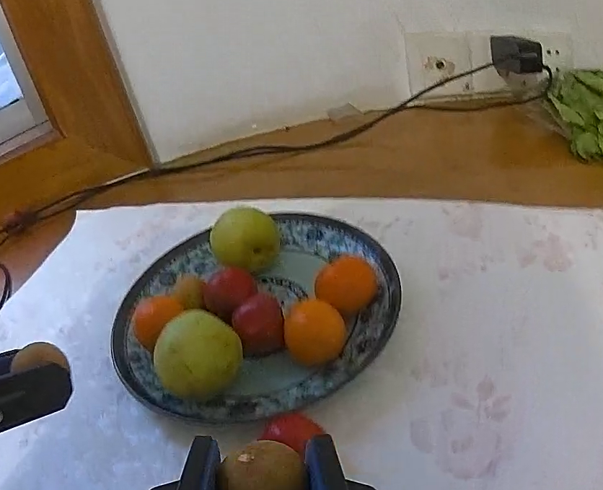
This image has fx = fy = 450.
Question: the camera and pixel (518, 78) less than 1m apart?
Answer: yes

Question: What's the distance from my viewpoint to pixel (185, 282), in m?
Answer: about 0.266m

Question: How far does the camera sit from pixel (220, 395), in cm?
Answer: about 22.1cm

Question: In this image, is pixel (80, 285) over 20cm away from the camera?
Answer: yes

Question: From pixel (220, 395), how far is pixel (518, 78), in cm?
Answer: about 56.6cm

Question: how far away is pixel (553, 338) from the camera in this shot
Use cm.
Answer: about 22.0cm

